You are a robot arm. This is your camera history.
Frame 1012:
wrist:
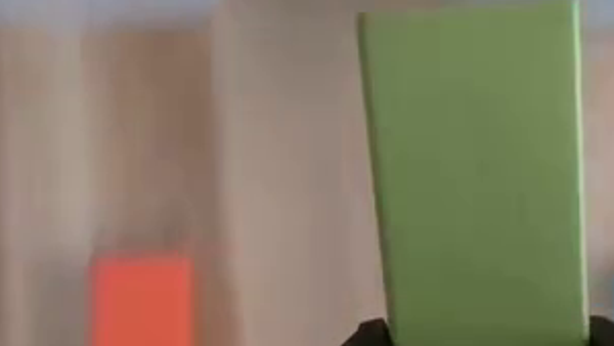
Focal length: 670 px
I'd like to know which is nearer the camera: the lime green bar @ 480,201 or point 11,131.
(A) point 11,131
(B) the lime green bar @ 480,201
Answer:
B
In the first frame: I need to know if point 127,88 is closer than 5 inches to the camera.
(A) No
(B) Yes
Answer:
A
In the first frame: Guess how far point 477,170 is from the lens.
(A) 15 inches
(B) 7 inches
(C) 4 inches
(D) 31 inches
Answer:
C
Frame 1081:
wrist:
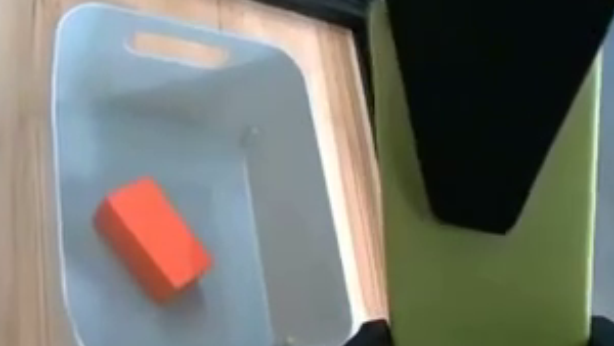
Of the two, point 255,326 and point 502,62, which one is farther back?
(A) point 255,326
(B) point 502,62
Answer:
A
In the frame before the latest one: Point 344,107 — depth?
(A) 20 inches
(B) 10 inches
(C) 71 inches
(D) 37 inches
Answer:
B
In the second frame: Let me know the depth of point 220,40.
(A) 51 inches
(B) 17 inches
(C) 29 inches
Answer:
B
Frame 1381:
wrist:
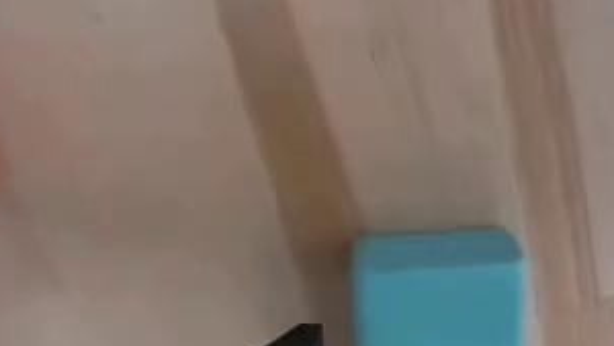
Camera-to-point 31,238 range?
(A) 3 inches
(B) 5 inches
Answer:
B
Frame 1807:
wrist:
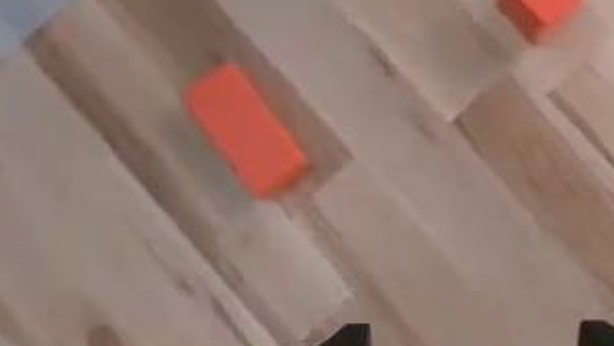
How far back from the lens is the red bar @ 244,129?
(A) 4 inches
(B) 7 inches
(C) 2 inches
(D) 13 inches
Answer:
D
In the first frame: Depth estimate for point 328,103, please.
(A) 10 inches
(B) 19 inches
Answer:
A
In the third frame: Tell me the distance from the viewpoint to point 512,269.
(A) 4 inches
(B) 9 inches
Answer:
A
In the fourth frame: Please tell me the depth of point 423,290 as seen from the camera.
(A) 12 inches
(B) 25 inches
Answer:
A
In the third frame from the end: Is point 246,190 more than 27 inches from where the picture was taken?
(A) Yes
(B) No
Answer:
B
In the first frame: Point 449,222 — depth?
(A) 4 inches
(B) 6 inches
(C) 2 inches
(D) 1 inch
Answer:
A
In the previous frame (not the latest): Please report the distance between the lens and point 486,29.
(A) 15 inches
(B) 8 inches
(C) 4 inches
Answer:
C
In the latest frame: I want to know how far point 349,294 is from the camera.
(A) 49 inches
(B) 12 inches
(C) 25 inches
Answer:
B
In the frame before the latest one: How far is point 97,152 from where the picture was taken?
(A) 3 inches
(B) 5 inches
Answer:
B
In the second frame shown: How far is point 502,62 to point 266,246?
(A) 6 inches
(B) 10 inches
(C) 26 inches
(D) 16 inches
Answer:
D
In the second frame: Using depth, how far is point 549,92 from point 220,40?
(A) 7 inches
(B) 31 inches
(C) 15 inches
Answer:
C
